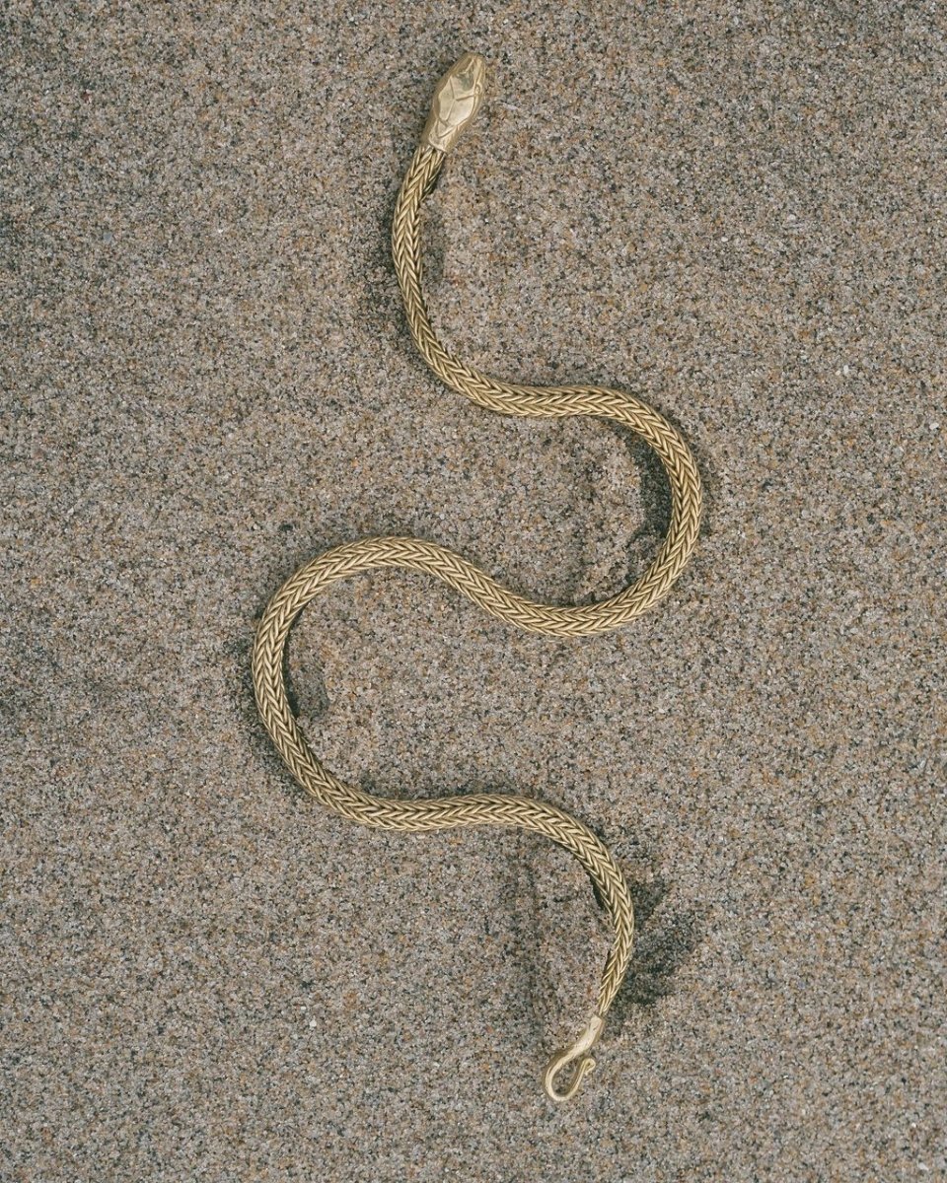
Operator: Taking depth into account, what's the distance between the chain hook clasp at (569, 1058) and point (784, 183)? I need it in inches. Round it.
Robot: 4
Operator: Judge whether the braided gold chain lies more than 4 inches away from the camera.
Robot: Yes
Operator: Find the distance between point (762, 268) and the braided gold chain at (480, 587). I need it in inches. Round it.
Robot: 2
Operator: quick q: the chain hook clasp under 10 inches from the cam?
Robot: Yes
Operator: For this image, determine the depth of point (784, 183). I need it in inches. Round it.
Robot: 6
Operator: How much distance separates the camera from point (0, 661)? I need it in inches. Round it.
Robot: 6
Operator: Looking at this photo, what's the depth of point (481, 682)? I need it in inches. Round it.
Robot: 7
